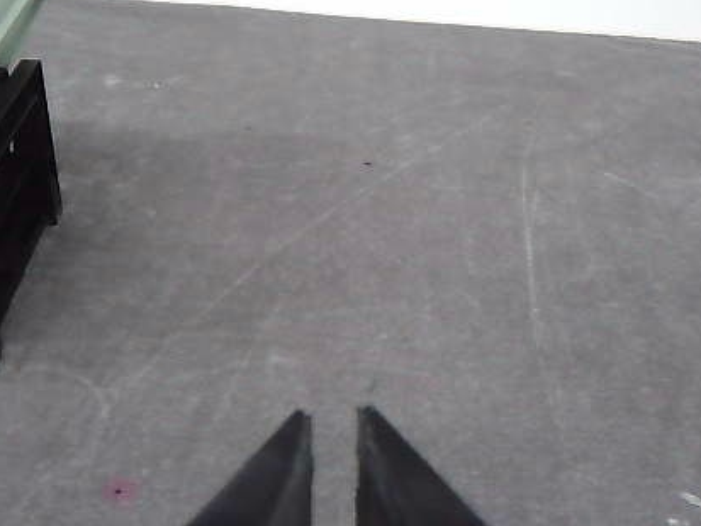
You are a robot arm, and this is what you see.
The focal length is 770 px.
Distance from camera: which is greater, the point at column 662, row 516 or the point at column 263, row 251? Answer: The point at column 263, row 251.
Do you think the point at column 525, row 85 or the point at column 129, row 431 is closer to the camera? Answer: The point at column 129, row 431.
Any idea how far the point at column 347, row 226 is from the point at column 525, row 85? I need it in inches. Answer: 10 inches.
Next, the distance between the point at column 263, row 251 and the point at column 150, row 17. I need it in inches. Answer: 14 inches.
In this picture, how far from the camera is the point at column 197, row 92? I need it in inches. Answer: 20 inches.
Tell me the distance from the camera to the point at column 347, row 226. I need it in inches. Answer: 16 inches.
